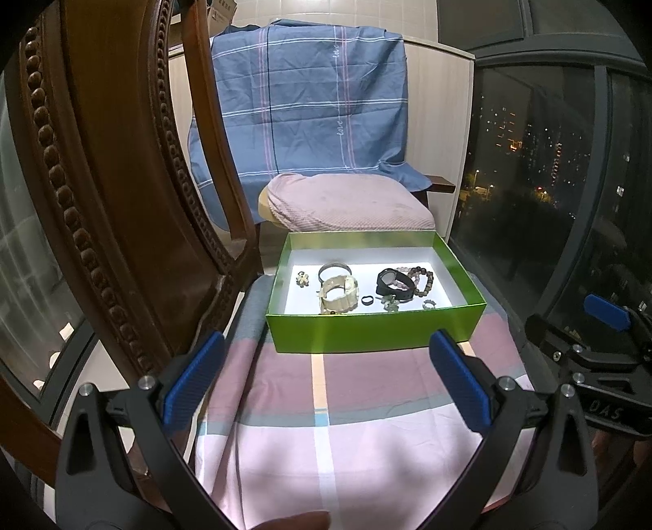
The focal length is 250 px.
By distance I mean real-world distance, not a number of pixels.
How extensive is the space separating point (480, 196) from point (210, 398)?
1299mm

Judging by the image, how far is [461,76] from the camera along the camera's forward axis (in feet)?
2.706

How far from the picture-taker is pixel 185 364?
3.00 inches

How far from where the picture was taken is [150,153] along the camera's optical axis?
6.55 inches

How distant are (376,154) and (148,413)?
1112 millimetres

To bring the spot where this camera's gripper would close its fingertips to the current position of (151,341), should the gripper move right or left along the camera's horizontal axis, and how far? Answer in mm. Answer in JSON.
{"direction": "left", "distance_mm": 133}

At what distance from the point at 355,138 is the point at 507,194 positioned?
71.1 cm

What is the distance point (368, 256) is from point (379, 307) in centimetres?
11.5

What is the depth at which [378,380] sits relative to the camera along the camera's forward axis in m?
0.271

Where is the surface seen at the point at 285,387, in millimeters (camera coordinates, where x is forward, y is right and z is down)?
(267, -48, 152)

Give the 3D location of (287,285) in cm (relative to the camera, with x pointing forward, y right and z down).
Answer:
(41.4, -6.3, 4.4)

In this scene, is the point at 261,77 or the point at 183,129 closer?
the point at 261,77

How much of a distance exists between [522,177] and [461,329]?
86.8 centimetres

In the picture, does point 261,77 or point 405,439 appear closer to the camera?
point 405,439

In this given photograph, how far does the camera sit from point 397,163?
1.021m

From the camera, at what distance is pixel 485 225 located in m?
1.025

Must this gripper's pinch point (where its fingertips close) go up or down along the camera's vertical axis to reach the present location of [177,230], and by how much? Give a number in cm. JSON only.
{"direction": "up", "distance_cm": 6.2}

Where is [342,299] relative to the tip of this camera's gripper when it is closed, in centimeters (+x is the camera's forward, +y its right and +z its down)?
(22.6, 2.4, 2.3)

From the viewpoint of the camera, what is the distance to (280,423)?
8.90 inches

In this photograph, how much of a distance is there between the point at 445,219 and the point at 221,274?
4.189 ft

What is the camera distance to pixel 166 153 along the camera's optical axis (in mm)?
187

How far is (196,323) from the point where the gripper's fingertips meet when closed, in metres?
0.159

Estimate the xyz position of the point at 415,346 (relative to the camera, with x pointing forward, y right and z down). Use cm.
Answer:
(30.4, 12.0, 11.6)

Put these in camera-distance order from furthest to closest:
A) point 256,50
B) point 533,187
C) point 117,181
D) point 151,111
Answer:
1. point 256,50
2. point 533,187
3. point 151,111
4. point 117,181

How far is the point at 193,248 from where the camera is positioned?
0.233 m

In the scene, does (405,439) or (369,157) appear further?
(369,157)

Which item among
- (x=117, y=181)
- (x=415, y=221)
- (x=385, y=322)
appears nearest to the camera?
(x=117, y=181)
